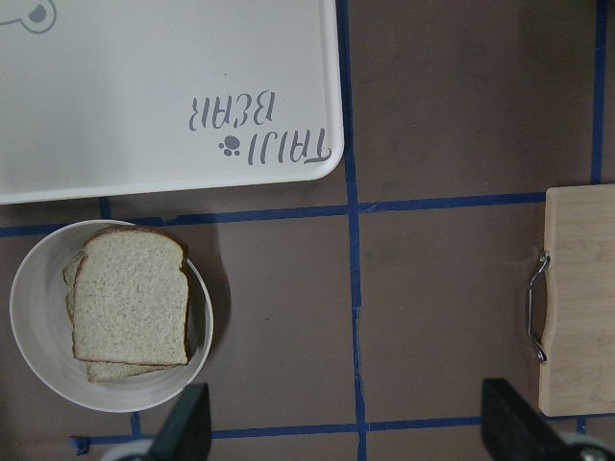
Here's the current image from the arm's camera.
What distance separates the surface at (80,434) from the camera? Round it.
0.49m
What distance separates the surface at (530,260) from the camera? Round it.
0.45m
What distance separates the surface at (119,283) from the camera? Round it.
0.41m
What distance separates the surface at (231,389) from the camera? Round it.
0.48m
